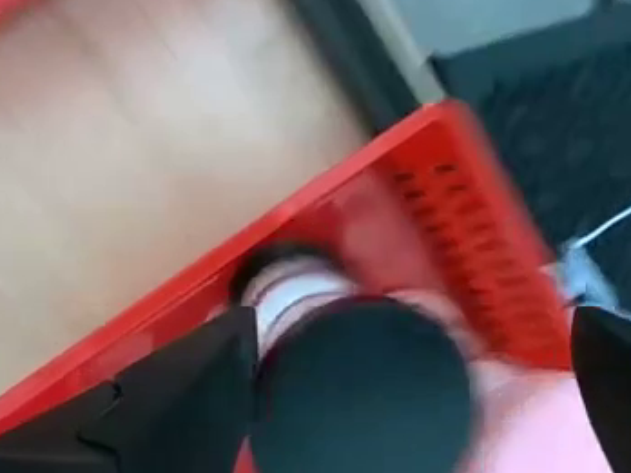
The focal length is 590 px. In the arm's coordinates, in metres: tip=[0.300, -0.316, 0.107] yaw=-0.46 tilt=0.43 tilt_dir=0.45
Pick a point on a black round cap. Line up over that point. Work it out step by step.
Black round cap: at (363, 428)
Spot straight below the gripper: (402, 322)
Error right in the image ~ -0.009 m
Error up in the image ~ -0.021 m
Image right, in the arm's axes = (cos(yaw), sin(yaw)) = (cos(-0.46), sin(-0.46)) = (0.896, -0.444)
Image up, in the arm's axes = (-sin(yaw), cos(yaw)) = (0.444, 0.896)
Move = error right * image right + error up * image up = -0.009 * (0.896, -0.444) + (-0.021) * (0.444, 0.896) = (-0.017, -0.015) m
New position = tip + move = (0.300, -0.316) + (-0.017, -0.015) = (0.283, -0.331) m
Length of the move = sqrt((-0.017)**2 + (-0.015)**2) = 0.023 m
Lined up to begin with (within 0.02 m)? 0.023 >= 0.02, so no
